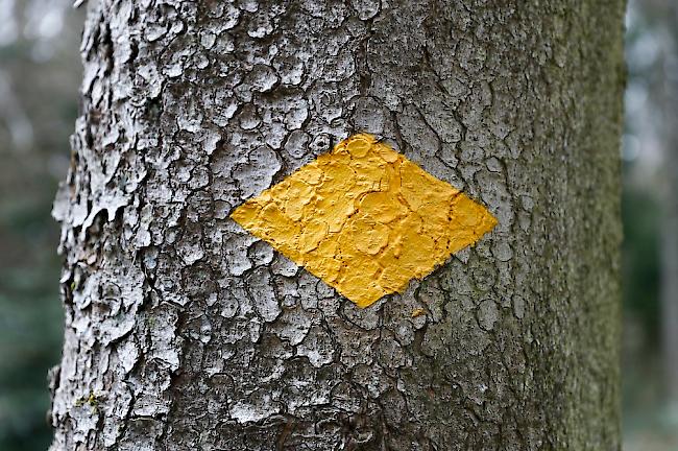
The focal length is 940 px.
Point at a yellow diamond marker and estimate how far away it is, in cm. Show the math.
Pixel: (364, 219)
Edge pixels: (233, 213), (493, 226)
Size in pixels = √((493 − 233)² + (226 − 213)²) = 260 px
True size ≈ 14.7 cm
Distance from the camera = focal length × true size ÷ size in pixels = 940 × 14.7 ÷ 260 = 53.1 cm
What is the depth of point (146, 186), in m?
0.54
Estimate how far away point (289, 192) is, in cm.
53.1
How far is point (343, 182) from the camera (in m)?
0.53
